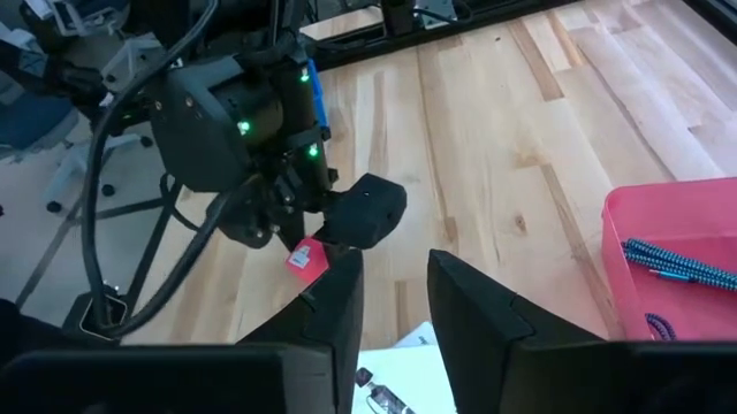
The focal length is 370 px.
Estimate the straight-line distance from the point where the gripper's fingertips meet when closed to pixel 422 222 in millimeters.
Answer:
292

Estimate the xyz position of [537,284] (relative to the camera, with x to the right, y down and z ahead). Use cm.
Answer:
(14.7, 7.0, 32.3)

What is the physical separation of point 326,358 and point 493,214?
35.2 cm

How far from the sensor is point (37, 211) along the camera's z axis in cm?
226.3

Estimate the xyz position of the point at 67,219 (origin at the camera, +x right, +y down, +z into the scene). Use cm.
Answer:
(-171.6, 8.7, 211.7)

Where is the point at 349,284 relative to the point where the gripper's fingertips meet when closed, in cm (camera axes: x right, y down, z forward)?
(-1.4, -0.1, -2.9)

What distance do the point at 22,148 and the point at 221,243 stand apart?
6.013 ft

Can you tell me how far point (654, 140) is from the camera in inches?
14.66

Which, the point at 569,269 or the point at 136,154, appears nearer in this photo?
the point at 569,269

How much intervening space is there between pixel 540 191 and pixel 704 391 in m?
0.372

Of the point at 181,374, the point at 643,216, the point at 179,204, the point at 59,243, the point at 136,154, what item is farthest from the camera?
the point at 136,154

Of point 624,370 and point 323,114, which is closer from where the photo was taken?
point 624,370

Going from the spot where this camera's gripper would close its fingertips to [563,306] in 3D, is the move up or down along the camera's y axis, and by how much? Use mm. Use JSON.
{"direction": "down", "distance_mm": 66}

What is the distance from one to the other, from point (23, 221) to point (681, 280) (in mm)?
3037

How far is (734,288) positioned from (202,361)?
36.7 centimetres

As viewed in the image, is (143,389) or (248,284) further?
(248,284)

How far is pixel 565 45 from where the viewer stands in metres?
0.499

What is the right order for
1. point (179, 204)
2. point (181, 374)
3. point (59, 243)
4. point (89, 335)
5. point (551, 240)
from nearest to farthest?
point (181, 374), point (551, 240), point (89, 335), point (179, 204), point (59, 243)

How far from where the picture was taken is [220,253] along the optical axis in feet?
1.489

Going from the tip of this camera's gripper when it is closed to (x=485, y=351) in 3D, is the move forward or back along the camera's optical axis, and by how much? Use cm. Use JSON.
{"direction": "back", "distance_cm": 4.0}

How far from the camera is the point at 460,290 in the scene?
0.080 meters

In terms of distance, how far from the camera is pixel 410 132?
48.6 cm

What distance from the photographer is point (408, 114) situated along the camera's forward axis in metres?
0.509

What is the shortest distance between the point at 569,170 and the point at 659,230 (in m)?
0.099

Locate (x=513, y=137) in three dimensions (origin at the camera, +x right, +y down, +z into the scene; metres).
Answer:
(0.168, -0.077, 0.431)

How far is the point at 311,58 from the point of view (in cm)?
61.6

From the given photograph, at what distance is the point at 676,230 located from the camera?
307 millimetres
